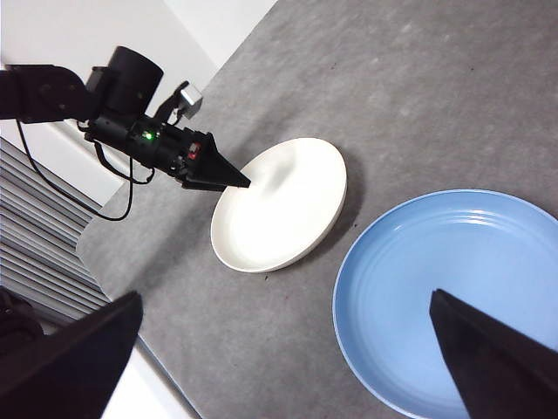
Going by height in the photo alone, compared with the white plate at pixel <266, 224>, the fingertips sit lower.
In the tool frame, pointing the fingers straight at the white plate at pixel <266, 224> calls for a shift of 1.0 inches to the left and 5.2 inches down.
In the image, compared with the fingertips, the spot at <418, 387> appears lower.
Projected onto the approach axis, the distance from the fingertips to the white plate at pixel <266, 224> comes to 14.3 inches.
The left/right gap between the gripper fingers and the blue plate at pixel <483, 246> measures 6.7 inches to the right.
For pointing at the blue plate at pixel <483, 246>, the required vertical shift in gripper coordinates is down.
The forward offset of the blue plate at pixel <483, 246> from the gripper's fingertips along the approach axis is 7.9 inches.
